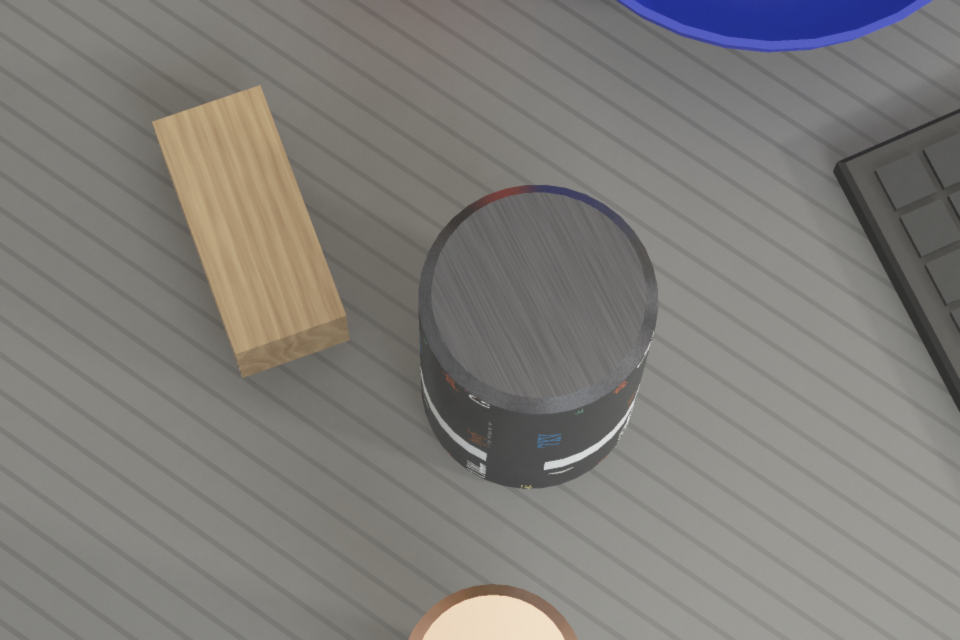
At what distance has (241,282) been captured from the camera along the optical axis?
86.8cm

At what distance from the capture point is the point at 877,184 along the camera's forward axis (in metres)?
0.898

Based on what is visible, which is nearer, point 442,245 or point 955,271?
point 442,245

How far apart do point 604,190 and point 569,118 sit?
0.030 metres

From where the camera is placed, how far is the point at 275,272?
2.850 feet

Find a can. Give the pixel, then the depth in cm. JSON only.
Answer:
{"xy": [534, 334], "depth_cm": 78.0}

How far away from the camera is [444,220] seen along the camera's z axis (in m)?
0.907

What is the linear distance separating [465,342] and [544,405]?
0.031 metres

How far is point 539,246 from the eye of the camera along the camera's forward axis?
78.8 centimetres

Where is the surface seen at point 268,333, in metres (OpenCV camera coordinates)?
(-0.071, 0.005, 0.863)

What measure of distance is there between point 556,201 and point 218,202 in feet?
0.461

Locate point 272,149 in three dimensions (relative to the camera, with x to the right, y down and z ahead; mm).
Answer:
(-71, -59, 881)

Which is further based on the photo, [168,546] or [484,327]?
[168,546]

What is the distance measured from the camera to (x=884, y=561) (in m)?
0.873

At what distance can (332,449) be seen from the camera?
88.2cm

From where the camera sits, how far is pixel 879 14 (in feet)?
2.930

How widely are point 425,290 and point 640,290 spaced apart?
0.216 feet
